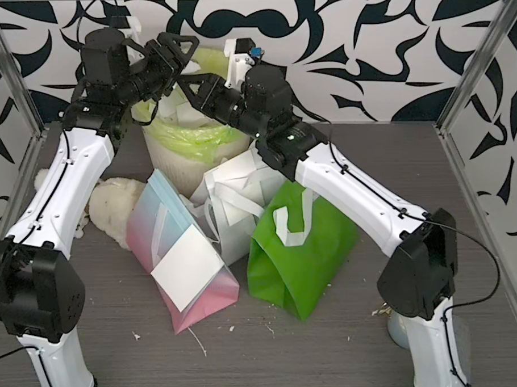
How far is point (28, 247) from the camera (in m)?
0.478
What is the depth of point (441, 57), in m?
1.123
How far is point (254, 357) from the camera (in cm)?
83.5
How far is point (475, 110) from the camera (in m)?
1.160
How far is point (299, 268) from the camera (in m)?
0.811
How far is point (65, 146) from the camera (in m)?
0.567
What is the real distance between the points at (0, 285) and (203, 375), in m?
0.478
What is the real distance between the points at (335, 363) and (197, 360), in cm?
26.6
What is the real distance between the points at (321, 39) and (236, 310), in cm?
69.1
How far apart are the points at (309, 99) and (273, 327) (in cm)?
65.0
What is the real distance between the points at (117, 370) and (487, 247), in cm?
88.7
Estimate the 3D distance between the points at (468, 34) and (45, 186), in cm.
105.8
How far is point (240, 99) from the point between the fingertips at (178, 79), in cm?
14.1
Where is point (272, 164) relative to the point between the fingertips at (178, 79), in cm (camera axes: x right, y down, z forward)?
15.5, 15.4, -12.7
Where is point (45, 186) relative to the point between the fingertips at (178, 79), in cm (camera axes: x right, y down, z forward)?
-13.8, 18.3, -24.6
